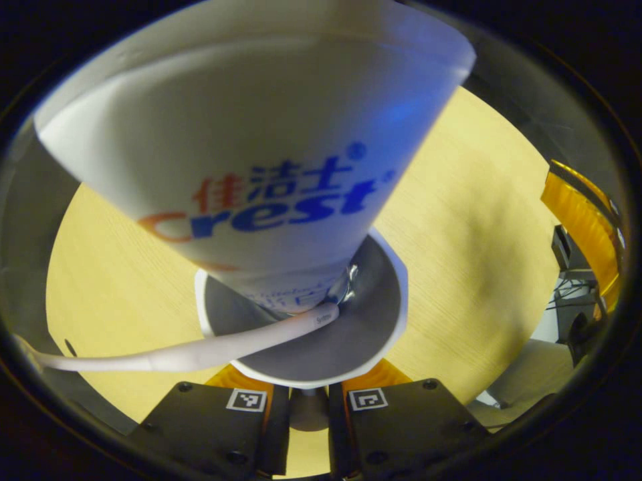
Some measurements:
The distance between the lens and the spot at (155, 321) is 22.1 centimetres.
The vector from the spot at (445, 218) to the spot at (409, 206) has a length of 5.5 centimetres.
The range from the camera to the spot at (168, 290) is 22.9 centimetres.
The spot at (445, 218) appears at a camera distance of 23.2 centimetres.
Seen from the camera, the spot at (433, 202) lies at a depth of 23.3 centimetres.
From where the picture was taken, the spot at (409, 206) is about 22.9 centimetres away.
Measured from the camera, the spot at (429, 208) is 23.1 centimetres away.
